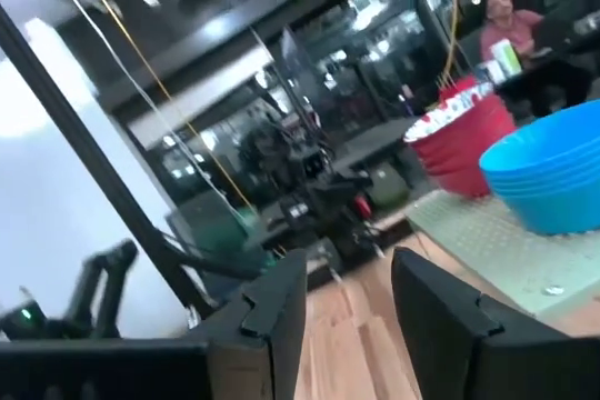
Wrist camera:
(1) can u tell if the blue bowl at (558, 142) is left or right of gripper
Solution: Right.
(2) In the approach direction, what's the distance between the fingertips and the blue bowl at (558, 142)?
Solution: ~24.1 cm.
